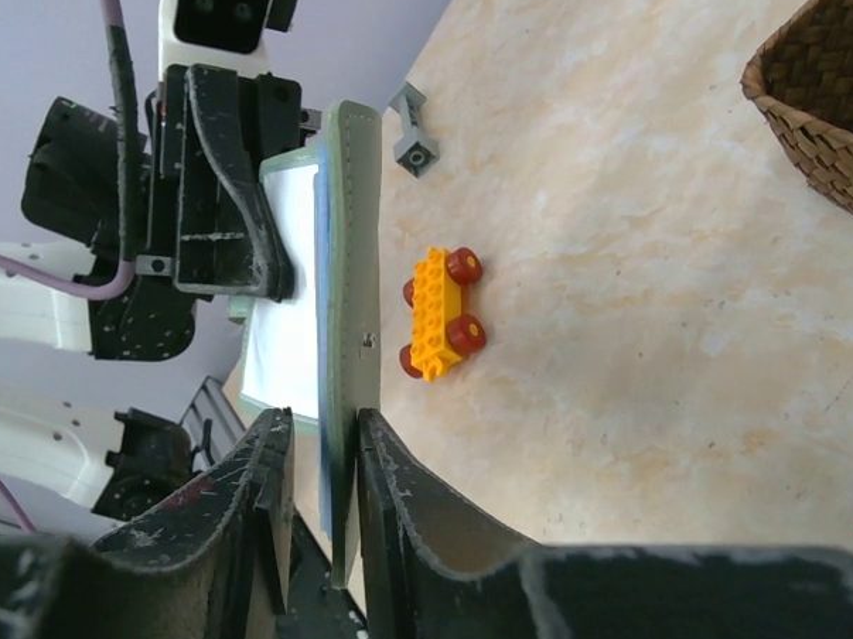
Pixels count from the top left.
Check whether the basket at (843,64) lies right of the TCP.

yes

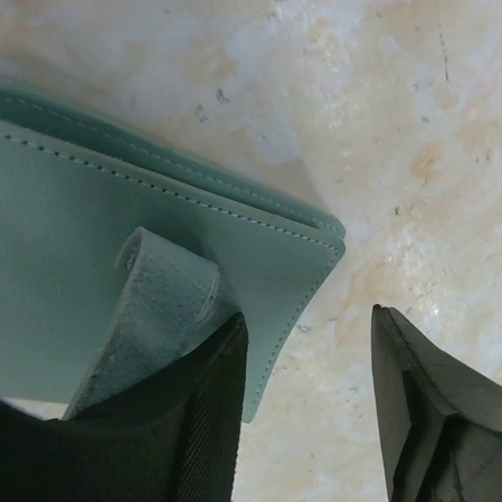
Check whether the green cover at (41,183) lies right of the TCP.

no

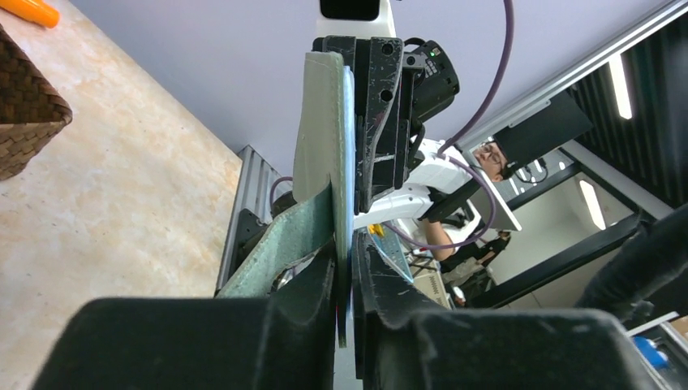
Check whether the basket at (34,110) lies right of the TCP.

no

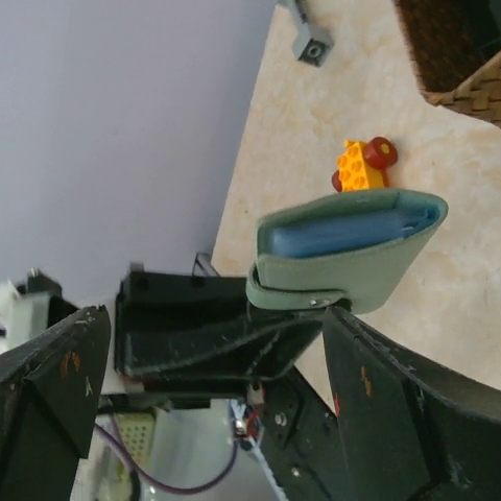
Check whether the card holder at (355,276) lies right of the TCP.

yes

